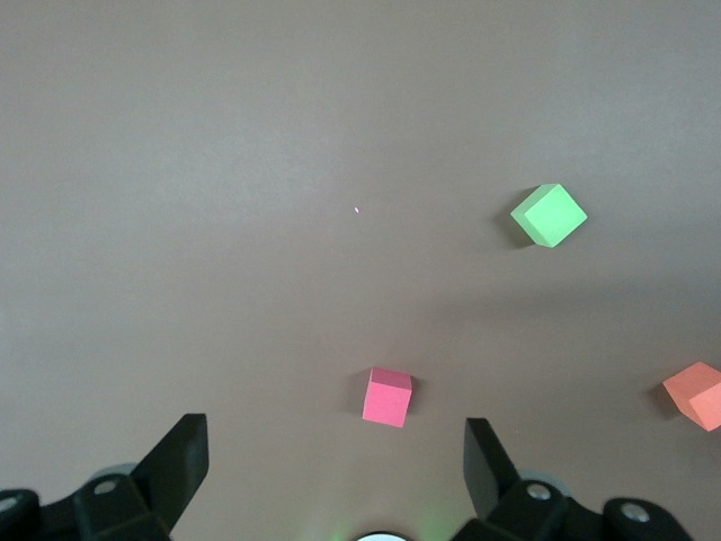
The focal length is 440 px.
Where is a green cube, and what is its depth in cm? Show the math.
Position in the image: (550, 215)
Endpoints: (527, 234), (570, 196)
Span in the image = sqrt((570 - 527)^2 + (234 - 196)^2) = 57 px
Physical span: about 7.3 cm
Distance from the camera = focal length * physical span / span in the image = 440 * 7.3 / 57 = 56.4 cm
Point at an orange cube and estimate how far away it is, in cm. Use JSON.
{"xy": [695, 393], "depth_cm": 60.9}
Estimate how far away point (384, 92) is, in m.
0.608
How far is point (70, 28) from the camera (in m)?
0.610
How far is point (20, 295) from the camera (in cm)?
68.2
